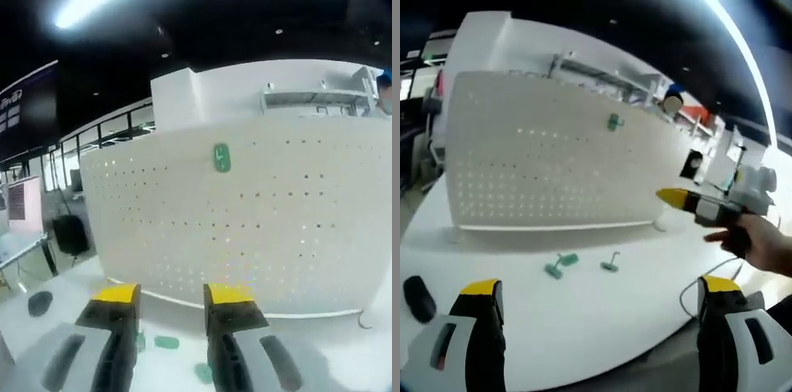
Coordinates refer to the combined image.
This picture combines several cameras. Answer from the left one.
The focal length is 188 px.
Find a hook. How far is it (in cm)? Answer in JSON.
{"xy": [220, 156], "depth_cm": 27.7}
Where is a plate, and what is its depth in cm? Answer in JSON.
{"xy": [272, 226], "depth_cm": 25.7}
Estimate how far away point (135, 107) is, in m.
3.719
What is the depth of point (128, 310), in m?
0.069
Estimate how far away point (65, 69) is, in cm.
200.2
